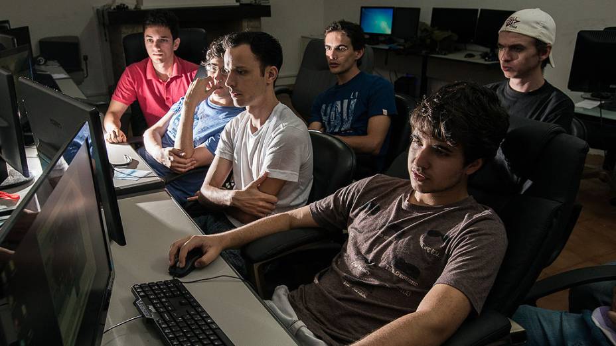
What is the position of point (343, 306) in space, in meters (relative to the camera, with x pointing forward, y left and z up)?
(1.40, -0.10, -0.36)

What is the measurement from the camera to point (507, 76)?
237cm

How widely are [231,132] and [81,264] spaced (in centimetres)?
122

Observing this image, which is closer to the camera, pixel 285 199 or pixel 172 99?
pixel 285 199

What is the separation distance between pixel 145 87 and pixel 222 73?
34.9 inches

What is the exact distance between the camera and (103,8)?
17.8 feet

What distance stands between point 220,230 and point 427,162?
873mm

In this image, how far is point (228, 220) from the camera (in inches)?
77.6

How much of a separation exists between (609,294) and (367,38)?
5246mm

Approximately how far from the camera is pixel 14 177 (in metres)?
1.95

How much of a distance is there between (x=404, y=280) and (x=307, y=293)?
0.31 m

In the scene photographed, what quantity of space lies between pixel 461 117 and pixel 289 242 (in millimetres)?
622

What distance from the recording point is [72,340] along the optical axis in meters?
0.85

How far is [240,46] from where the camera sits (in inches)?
79.7

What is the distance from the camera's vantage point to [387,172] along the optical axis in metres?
1.81

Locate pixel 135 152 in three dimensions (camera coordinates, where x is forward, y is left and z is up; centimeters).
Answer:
(242, 81, 10)

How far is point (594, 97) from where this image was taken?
341 centimetres

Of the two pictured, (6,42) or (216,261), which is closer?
(216,261)

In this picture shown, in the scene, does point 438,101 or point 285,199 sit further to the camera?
point 285,199

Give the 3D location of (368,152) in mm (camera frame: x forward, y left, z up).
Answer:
(2672, -311, 105)

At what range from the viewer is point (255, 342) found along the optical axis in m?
1.11

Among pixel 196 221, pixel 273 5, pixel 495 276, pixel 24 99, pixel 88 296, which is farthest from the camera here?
pixel 273 5

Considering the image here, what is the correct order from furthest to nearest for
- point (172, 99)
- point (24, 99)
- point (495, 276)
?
point (172, 99) > point (24, 99) > point (495, 276)
